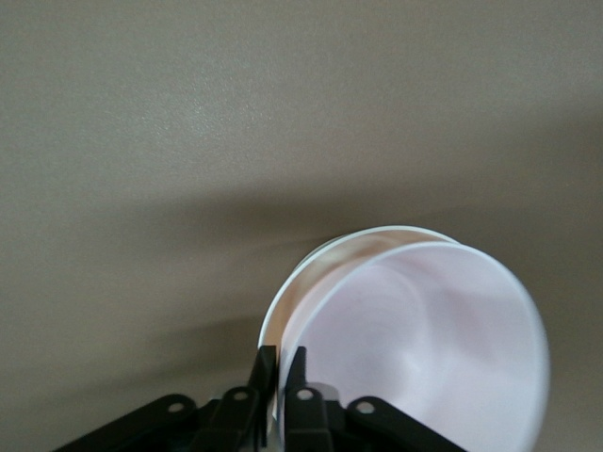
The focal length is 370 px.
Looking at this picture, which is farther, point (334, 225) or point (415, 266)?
point (334, 225)

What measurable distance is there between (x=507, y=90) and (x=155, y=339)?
23.6 centimetres

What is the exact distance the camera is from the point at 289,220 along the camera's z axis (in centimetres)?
19.5

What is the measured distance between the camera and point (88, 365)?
0.639 ft

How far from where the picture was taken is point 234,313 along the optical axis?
20.1cm

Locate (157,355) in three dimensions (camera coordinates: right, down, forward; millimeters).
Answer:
(-80, 69, 199)

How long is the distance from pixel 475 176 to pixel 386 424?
6.02 inches

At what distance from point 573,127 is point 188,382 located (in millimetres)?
263

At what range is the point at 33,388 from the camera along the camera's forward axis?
0.633 ft

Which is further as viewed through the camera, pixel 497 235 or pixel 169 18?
pixel 497 235

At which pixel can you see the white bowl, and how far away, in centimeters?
[289, 295], 18.5 centimeters

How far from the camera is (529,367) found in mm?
158

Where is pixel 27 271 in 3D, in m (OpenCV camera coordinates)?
(-0.139, 0.021, 0.182)

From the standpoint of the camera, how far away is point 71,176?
177 mm

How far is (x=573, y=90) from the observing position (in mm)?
204

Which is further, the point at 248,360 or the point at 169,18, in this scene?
the point at 248,360

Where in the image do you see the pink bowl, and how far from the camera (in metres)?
(433, 339), 0.186 metres

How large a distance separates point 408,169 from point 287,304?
0.10 meters

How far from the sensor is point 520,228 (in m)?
0.21
